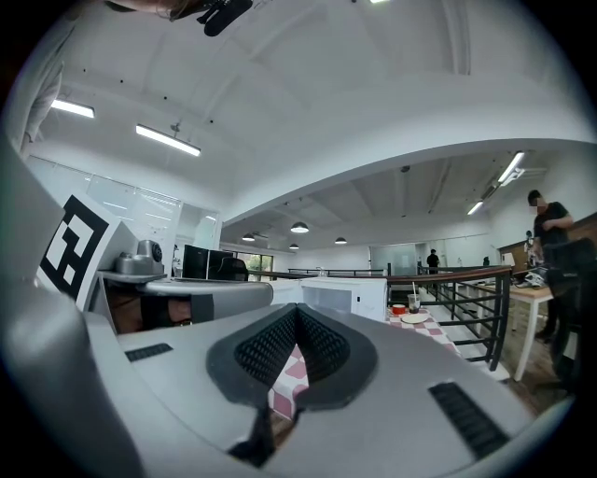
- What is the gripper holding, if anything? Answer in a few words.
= Nothing
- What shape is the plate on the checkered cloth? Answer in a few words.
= Round
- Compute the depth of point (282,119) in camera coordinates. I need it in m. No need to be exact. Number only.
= 2.3
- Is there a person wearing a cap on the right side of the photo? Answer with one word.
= Yes
